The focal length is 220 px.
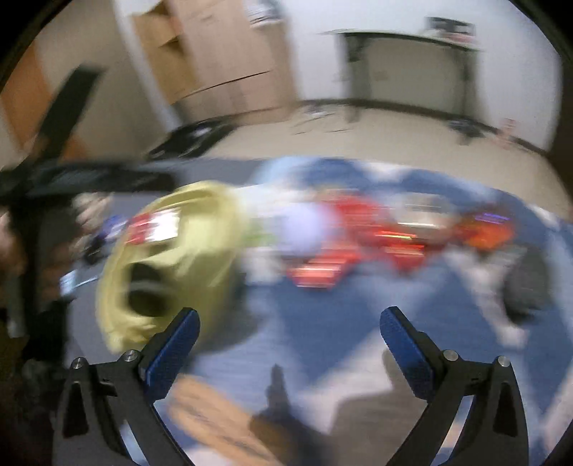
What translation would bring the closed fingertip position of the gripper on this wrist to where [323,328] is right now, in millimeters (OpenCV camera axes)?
(37, 46, 77)

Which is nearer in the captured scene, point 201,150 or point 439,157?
point 439,157

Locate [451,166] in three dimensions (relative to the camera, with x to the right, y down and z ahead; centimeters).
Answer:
(102.8, -48.9, 102.5)

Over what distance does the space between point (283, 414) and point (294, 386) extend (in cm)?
3.1

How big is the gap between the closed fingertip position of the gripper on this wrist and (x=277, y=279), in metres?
0.123

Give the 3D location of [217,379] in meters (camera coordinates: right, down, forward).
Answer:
(-0.073, 0.144, 0.200)

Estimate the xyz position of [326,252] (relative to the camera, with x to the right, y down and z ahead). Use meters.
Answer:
(0.040, 0.007, 0.216)

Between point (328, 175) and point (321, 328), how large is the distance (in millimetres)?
219

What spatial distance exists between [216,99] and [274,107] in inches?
24.71

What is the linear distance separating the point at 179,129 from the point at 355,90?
183.4 cm

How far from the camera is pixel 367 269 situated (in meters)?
0.226

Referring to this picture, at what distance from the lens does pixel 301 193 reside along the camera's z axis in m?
0.312

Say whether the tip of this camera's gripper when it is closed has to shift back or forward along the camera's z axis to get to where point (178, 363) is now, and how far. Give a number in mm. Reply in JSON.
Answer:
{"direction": "back", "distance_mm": 52}

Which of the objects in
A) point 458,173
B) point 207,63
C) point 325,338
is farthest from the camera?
point 207,63

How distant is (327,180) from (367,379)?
0.264m

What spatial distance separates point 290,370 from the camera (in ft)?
0.630

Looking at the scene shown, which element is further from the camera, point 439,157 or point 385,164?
point 439,157

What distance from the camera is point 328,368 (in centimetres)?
18.2

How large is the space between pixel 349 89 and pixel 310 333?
203.3 cm

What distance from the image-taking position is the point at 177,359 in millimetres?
76

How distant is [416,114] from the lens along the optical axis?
1.494 metres

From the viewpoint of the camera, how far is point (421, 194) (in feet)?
0.832

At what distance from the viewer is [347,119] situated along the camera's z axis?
1.605 metres

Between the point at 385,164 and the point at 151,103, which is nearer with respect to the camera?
the point at 385,164

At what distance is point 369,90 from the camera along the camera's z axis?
154.6 cm

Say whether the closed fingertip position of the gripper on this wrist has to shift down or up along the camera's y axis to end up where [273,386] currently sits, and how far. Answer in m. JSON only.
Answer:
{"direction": "down", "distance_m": 0.102}

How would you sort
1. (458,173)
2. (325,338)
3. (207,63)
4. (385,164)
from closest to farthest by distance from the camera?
1. (325,338)
2. (385,164)
3. (458,173)
4. (207,63)
